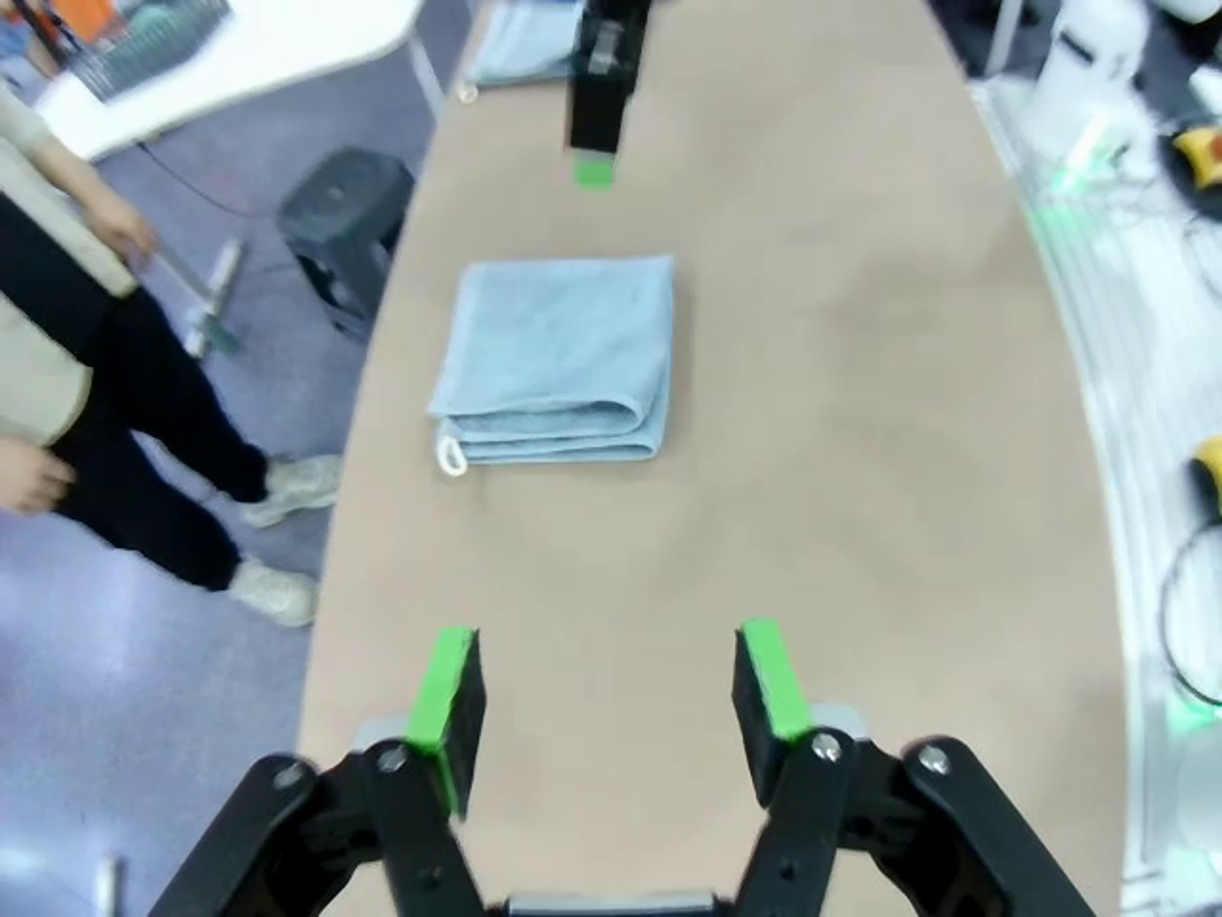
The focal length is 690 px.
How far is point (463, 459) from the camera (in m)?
0.513
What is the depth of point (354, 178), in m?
1.352
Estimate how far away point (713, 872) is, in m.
0.381
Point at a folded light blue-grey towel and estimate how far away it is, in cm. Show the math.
Pixel: (558, 362)
Opposite edges: (444, 364), (671, 358)
Span in the image = √((671 - 444)² + (364 - 358)²) = 227 px
True span ≈ 18.0 cm
Distance = focal length × true span / span in the image = 690 × 18.0 / 227 = 54.7 cm
